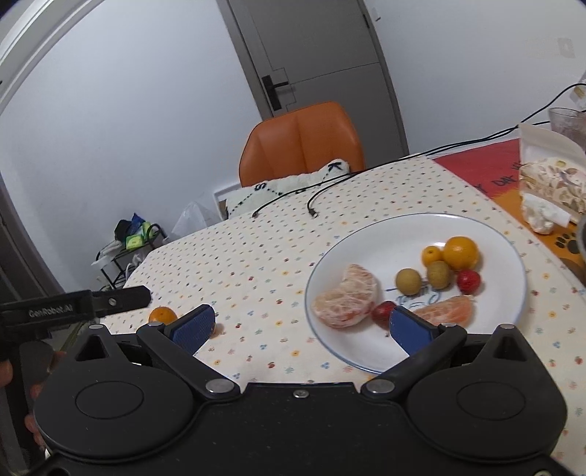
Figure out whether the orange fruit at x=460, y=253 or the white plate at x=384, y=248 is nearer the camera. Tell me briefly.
That's the orange fruit.
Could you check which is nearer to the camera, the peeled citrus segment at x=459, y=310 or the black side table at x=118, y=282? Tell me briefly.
The peeled citrus segment is the nearer one.
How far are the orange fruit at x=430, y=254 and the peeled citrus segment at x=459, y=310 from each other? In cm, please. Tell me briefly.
Estimated: 7.8 cm.
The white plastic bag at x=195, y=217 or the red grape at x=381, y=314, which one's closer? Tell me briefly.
Going with the red grape.
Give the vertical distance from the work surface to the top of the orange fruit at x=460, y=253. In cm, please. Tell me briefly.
Its top is 4.1 cm up.
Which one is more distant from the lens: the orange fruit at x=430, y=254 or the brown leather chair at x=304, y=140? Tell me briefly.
It would be the brown leather chair.
